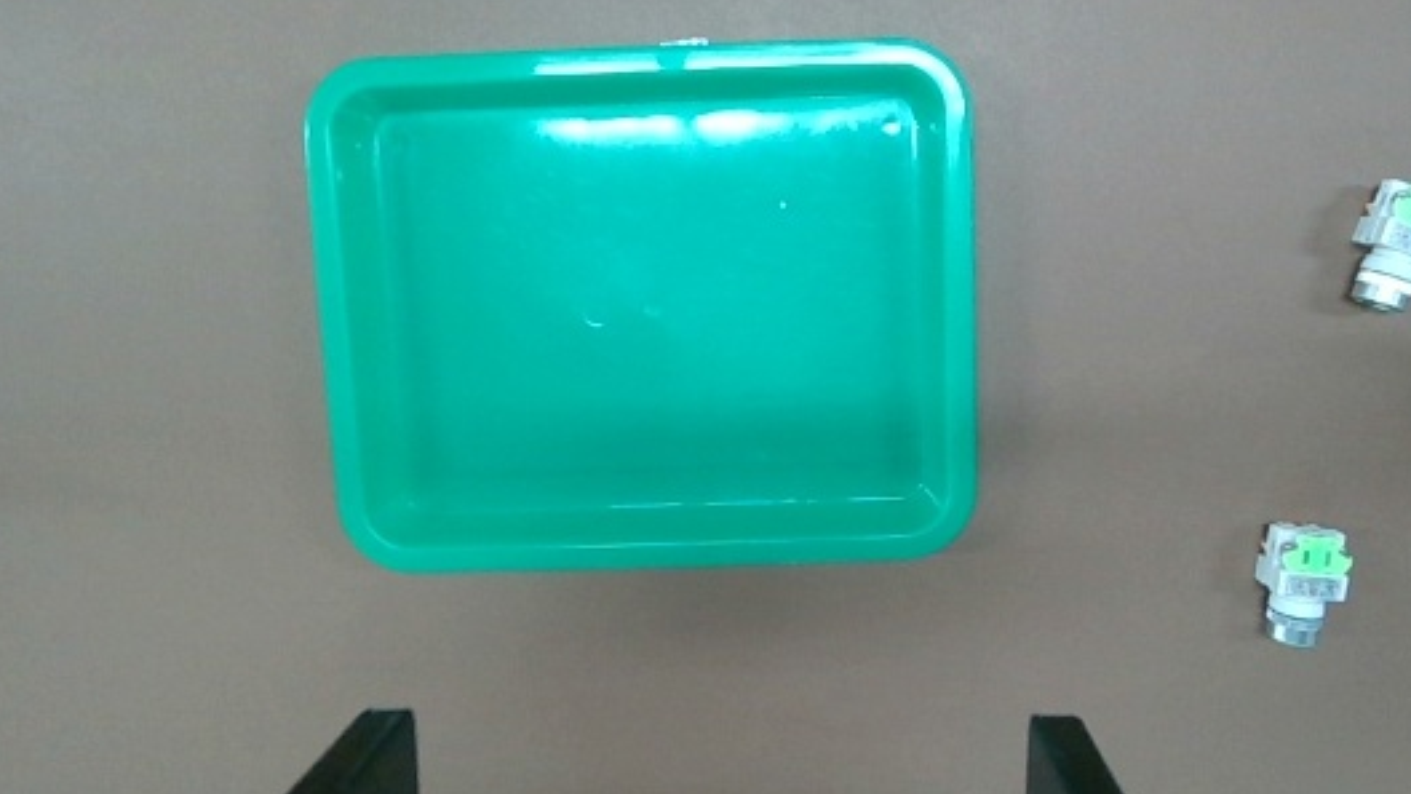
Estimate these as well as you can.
For my lab report, what is the width of the green tray @ (648, 335)? In cm, please.
approx. 33.5cm
Compute the depth of the green tray @ (648, 335) in camera coordinates. In cm, please.
approx. 55.5cm
